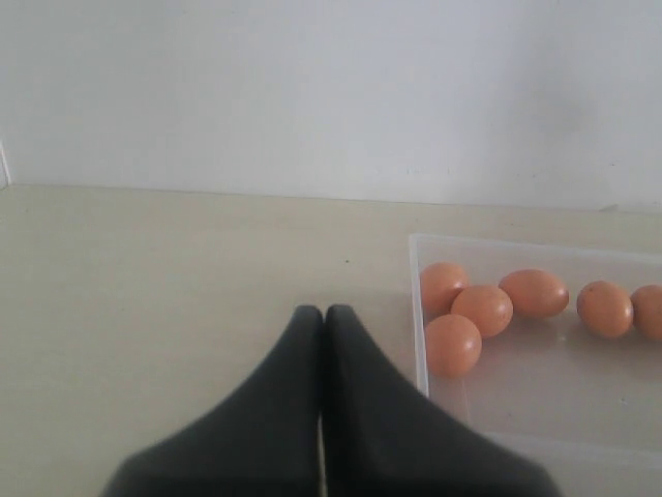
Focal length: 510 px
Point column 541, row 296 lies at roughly 427 mm from the camera.
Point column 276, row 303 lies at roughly 478 mm from the camera.
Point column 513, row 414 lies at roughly 361 mm from the camera.
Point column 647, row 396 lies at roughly 381 mm from the camera.
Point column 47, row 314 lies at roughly 464 mm from the camera.
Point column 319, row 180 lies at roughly 699 mm from the camera.
